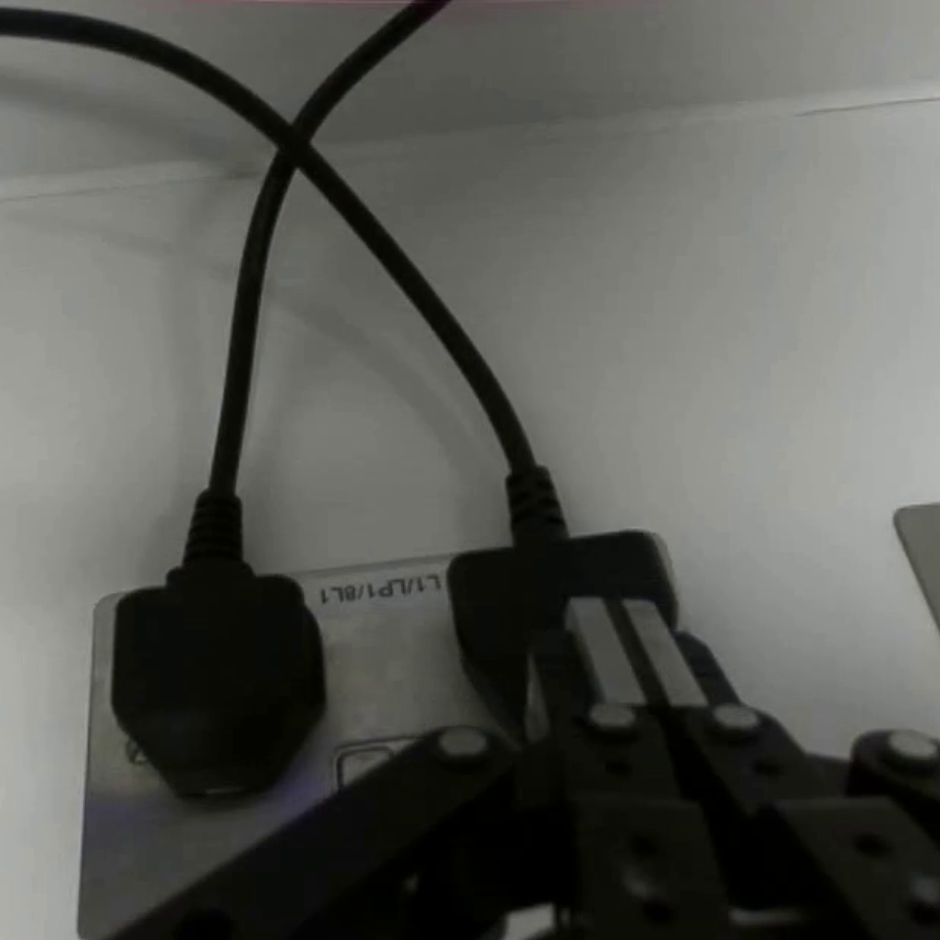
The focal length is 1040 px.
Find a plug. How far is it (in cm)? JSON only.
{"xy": [220, 648], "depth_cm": 23.1}
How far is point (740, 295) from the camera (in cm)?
31.1
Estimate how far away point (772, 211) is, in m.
0.329
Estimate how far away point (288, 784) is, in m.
0.237
